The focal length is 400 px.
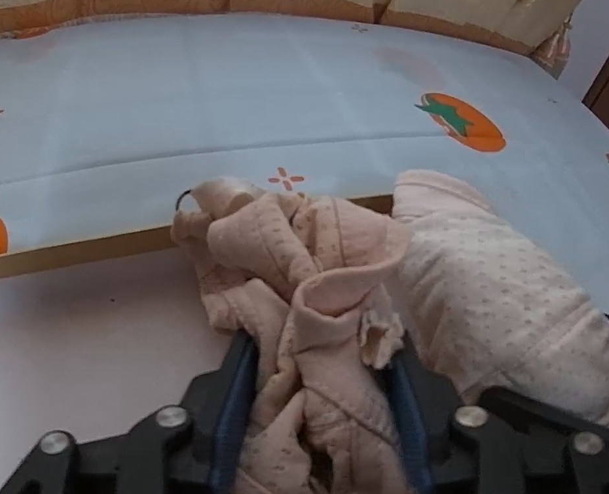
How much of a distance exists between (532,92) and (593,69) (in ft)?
1.474

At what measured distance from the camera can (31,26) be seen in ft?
0.873

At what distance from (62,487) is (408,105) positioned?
12.39 inches

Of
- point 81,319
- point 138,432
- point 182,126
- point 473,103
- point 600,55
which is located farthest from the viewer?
point 600,55

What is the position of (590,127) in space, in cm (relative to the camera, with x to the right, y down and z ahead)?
(35.7, -14.9, 39.4)

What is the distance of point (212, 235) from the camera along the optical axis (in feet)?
0.398

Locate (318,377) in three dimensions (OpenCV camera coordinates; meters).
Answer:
(0.003, 0.032, 0.095)

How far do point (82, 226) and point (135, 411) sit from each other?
9.1 centimetres

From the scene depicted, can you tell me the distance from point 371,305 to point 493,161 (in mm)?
221

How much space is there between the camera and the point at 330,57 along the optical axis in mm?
323

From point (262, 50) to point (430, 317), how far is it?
267 millimetres

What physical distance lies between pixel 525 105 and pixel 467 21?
0.151m

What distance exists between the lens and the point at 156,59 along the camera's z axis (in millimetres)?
267

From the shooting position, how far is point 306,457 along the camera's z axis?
0.287 ft

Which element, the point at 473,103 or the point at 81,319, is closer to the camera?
the point at 81,319

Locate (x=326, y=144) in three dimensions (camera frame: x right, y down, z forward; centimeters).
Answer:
(1.3, -6.2, 23.9)

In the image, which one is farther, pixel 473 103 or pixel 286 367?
pixel 473 103

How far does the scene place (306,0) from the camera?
35.4 cm

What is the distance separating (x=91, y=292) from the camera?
0.147 meters

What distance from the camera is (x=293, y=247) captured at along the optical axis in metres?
0.110

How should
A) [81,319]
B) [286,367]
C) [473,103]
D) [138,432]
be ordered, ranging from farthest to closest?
[473,103] → [81,319] → [286,367] → [138,432]

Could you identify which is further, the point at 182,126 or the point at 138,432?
the point at 182,126

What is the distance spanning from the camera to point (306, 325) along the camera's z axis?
97 millimetres
